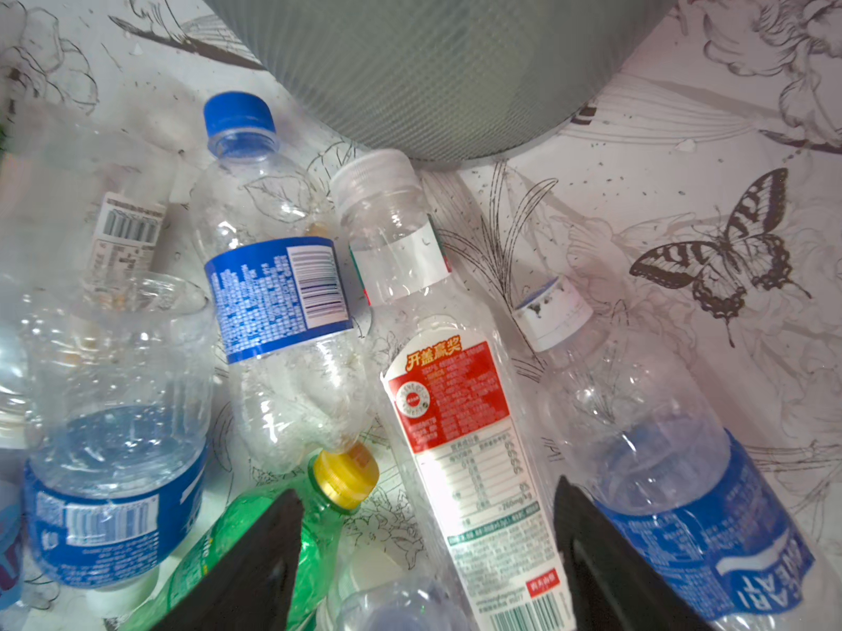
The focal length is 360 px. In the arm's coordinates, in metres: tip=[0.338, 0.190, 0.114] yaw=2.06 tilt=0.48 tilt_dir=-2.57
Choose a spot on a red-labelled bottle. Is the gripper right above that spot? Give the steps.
Red-labelled bottle: pixel (450, 416)
Spot straight below the gripper: (434, 453)
Error right in the picture ≈ 0.006 m
Error up in the picture ≈ 0.014 m
Picture right, in the arm's axes = (cos(yaw), sin(yaw)) = (cos(2.06), sin(2.06)) = (-0.470, 0.883)
Picture up, in the arm's axes = (-sin(yaw), cos(yaw)) = (-0.883, -0.470)
Move = error right × picture right + error up × picture up = 0.006 × (-0.470, 0.883) + 0.014 × (-0.883, -0.470) = (-0.015, -0.001) m
Target = tip + move = (0.338, 0.190) + (-0.015, -0.001) = (0.323, 0.189) m
Distance to move = √((-0.015)² + (-0.001)²) = 0.015 m
Lined up (within 0.02 m)? 0.015 < 0.02, so yes
